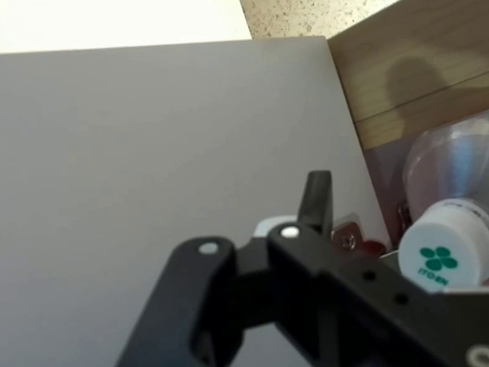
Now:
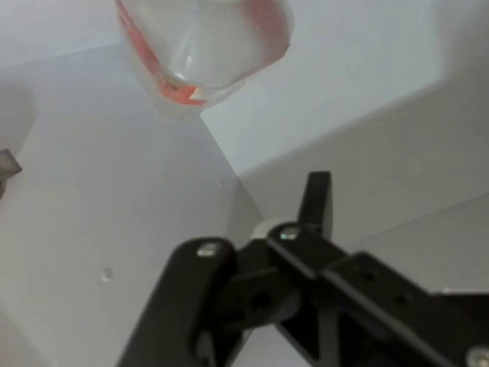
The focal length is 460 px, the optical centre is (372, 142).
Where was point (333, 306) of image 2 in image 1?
on the gripper
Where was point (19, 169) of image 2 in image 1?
hidden
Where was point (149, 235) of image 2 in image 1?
out of view
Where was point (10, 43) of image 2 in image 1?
hidden
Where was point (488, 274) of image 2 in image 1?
out of view
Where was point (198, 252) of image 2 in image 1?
on the gripper
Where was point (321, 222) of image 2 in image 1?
on the gripper
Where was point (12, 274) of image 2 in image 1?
hidden
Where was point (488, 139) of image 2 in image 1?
out of view
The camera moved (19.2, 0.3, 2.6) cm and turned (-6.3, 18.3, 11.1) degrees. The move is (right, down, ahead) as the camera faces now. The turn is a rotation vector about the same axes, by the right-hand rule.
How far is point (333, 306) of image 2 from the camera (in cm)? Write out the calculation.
Same point in image 1: it moves with the camera, so can't triangulate
Depth ≈ 9.3 cm
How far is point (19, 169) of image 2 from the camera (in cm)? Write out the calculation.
Same point in image 1: hidden, so can't triangulate
Depth ≈ 30.4 cm
